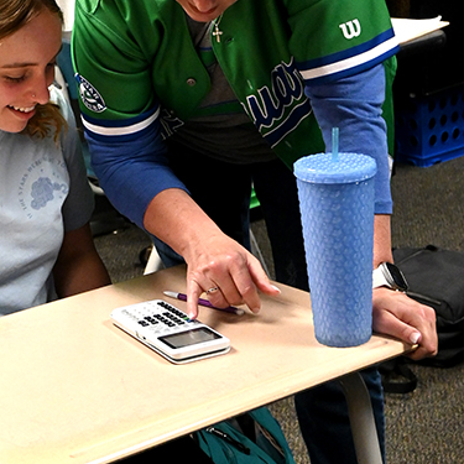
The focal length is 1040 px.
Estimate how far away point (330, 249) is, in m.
1.169
